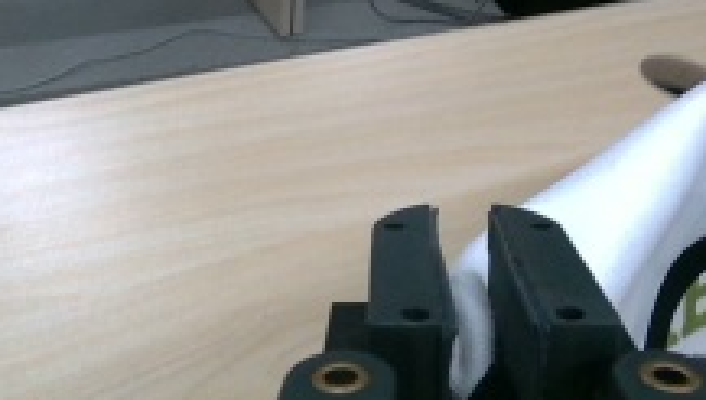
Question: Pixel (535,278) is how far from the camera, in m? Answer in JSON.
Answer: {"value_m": 0.086}

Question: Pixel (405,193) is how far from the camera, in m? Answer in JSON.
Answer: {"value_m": 0.288}

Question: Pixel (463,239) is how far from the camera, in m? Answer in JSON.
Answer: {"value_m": 0.271}

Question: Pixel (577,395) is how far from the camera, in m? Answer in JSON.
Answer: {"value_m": 0.077}

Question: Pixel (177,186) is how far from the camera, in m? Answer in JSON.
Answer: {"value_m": 0.281}

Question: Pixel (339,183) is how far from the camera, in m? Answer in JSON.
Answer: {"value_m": 0.289}

